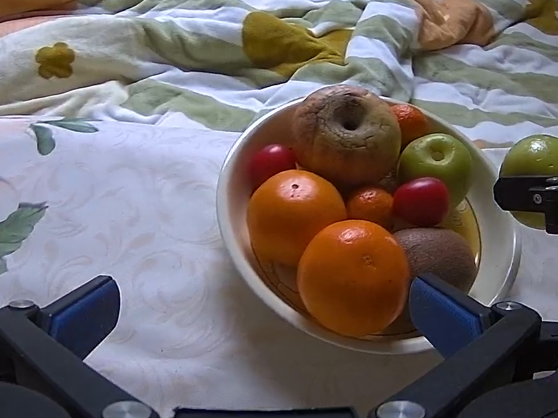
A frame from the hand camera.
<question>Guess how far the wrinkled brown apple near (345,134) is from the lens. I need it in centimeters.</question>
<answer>Estimated at 28.1 centimeters.</answer>
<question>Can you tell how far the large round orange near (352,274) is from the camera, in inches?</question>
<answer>Maybe 8.4 inches.</answer>
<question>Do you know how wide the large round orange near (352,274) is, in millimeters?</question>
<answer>About 55 millimeters.</answer>
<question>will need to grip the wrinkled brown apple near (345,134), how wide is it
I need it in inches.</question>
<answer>My estimate is 2.7 inches.</answer>
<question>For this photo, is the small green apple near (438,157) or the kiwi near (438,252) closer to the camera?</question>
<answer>Should be the kiwi.</answer>
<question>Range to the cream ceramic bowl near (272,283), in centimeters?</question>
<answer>It's about 26.5 centimeters away.</answer>
